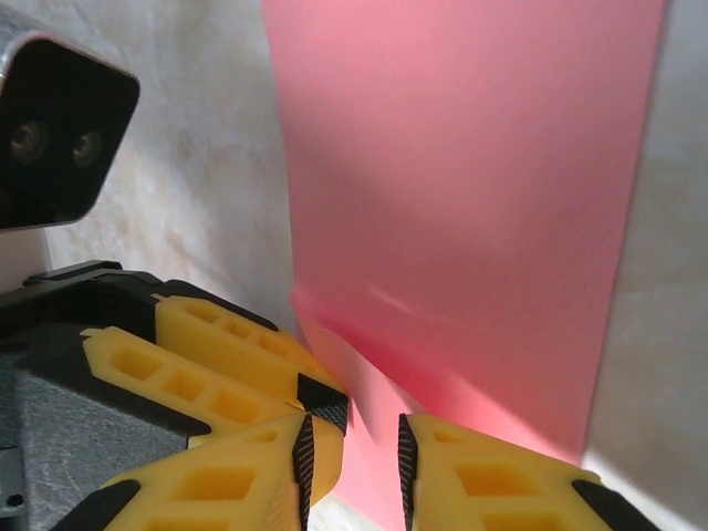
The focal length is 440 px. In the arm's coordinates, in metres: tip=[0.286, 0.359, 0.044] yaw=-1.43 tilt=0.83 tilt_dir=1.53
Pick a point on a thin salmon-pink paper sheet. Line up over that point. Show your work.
Thin salmon-pink paper sheet: at (462, 133)
Where the gripper would land: (445, 377)
Gap right in the image ~ 0.001 m
Gap up in the image ~ 0.062 m
Image right, in the arm's axes = (cos(yaw), sin(yaw)) = (cos(-1.43), sin(-1.43)) = (0.140, -0.990)
Image up, in the arm's axes = (-sin(yaw), cos(yaw)) = (0.990, 0.140)
Move = gap right * image right + gap up * image up = 0.001 * (0.140, -0.990) + 0.062 * (0.990, 0.140) = (0.062, 0.008) m
Target = tip + move = (0.286, 0.359) + (0.062, 0.008) = (0.348, 0.367) m
Length of the move = sqrt(0.062**2 + 0.008**2) = 0.063 m
Lined up already (within 0.02 m)? 0.063 >= 0.02, so no
